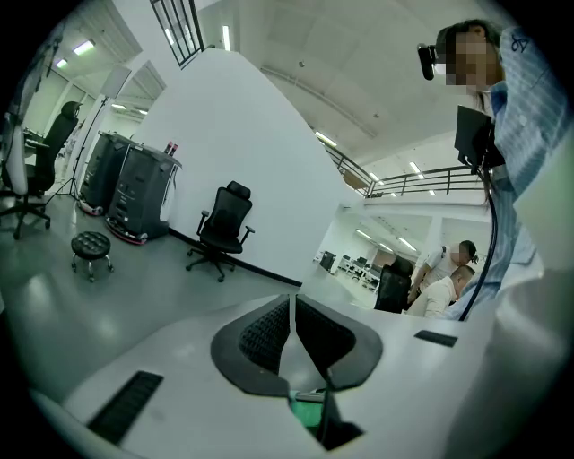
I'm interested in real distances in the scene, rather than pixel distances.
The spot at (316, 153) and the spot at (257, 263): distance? approximately 1.98 m
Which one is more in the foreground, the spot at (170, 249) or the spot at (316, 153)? the spot at (170, 249)
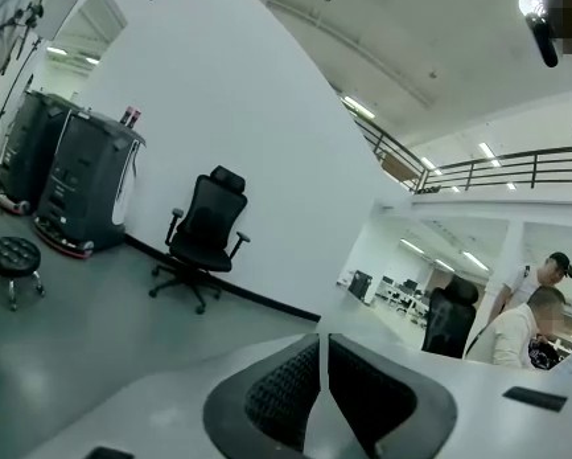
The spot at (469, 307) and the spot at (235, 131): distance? approximately 2.44 m
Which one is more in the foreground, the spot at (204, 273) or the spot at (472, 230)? the spot at (204, 273)
